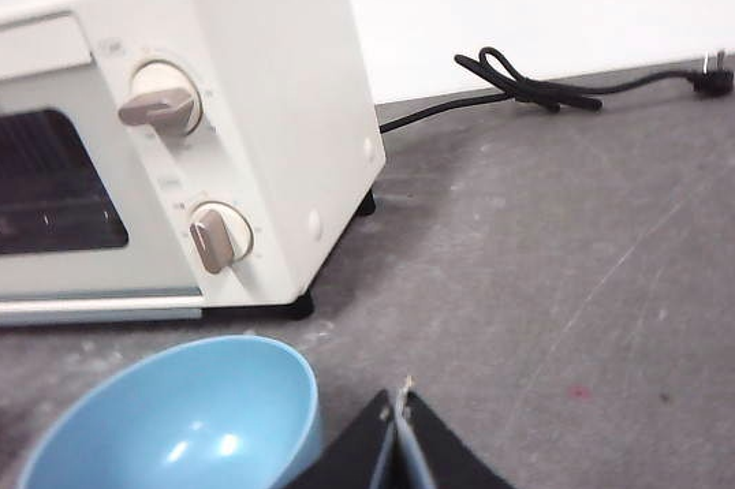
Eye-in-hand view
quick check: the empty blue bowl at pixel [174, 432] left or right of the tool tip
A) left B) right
A)
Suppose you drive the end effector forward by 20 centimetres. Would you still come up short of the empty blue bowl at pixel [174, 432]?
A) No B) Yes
A)
